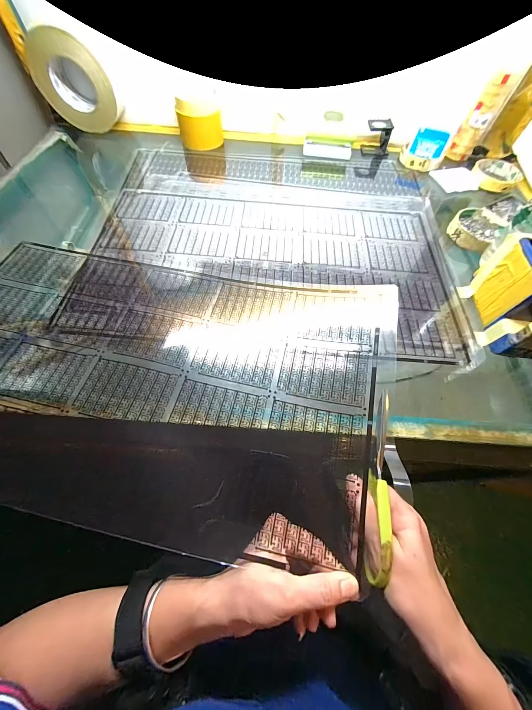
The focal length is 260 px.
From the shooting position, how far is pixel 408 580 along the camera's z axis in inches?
7.97

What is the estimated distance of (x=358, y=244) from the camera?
412 mm

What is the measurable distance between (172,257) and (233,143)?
0.385m

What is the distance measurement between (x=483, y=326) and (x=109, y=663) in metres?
0.511

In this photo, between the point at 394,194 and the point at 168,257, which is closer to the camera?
the point at 168,257

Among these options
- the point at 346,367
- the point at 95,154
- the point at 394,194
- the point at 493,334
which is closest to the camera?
the point at 346,367

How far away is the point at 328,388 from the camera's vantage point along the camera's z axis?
0.932 feet

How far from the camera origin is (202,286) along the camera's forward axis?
349mm

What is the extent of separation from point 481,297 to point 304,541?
0.373 m

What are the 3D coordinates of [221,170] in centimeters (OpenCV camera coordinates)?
(-8.6, -35.7, 50.0)

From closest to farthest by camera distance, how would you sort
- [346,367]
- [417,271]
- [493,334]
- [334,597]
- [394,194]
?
1. [334,597]
2. [346,367]
3. [493,334]
4. [417,271]
5. [394,194]

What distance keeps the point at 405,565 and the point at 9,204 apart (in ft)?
2.652

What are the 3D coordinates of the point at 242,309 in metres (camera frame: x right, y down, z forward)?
(-0.031, -0.059, 0.336)

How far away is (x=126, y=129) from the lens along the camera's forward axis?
1.858ft

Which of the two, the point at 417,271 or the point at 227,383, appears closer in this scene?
the point at 227,383

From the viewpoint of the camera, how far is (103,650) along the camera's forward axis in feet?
0.664

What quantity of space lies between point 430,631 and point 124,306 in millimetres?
422

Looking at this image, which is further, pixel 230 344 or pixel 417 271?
pixel 417 271

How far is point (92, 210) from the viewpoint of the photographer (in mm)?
694

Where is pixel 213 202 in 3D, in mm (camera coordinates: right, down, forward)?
(-92, -265, 450)

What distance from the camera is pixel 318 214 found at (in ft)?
1.451

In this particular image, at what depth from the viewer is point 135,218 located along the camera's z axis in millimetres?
421

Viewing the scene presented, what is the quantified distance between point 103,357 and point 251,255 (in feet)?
0.795
